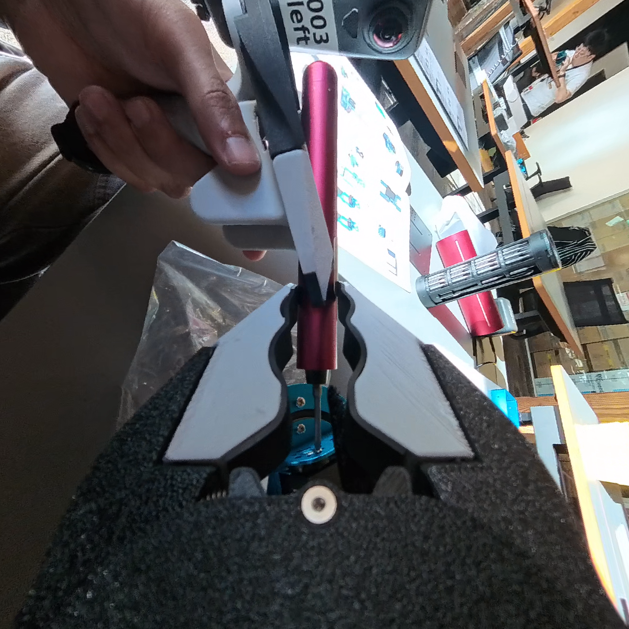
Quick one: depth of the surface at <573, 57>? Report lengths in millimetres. 3298 mm
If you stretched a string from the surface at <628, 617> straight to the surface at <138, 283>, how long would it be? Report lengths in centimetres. 146.7 cm
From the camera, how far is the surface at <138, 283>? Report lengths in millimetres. 202 mm
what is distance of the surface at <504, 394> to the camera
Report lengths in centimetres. 54.4 cm
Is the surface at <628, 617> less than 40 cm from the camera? no
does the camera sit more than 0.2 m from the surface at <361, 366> no
